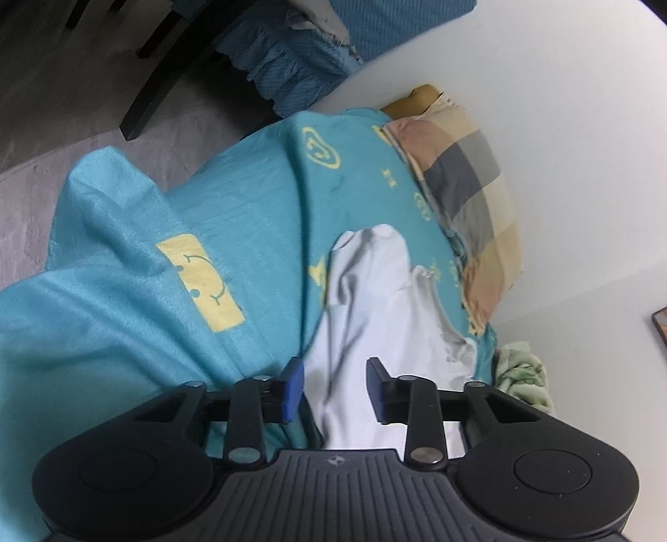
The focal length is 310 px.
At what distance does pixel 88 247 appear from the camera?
5.42 inches

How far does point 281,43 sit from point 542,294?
1.41m

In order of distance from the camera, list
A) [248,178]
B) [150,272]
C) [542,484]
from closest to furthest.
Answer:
[542,484], [150,272], [248,178]

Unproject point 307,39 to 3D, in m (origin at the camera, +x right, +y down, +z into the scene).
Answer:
(-0.069, -0.602, 0.558)

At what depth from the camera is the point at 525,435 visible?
0.06 metres

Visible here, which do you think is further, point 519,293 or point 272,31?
point 519,293

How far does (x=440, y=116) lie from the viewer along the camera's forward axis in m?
0.80

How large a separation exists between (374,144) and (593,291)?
1.31m

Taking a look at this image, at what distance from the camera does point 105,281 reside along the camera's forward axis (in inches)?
4.97

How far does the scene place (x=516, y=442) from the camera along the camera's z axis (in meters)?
0.06

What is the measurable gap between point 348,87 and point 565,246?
43.00 inches

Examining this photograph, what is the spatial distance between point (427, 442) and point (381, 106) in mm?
1171

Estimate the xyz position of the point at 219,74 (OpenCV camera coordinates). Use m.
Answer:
(-0.419, -0.787, 0.865)

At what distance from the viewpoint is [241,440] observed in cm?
6.7

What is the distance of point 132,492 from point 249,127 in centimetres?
109.4

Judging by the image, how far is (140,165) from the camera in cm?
57.3

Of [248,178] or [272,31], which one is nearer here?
[248,178]

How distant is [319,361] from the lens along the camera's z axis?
0.22 m

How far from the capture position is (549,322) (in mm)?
1216

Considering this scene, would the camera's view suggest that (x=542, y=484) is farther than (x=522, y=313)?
No

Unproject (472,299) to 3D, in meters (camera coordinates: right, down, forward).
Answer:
(0.424, 0.020, 0.910)

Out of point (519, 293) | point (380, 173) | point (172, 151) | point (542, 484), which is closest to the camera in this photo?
point (542, 484)

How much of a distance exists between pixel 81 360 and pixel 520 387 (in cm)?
96.3
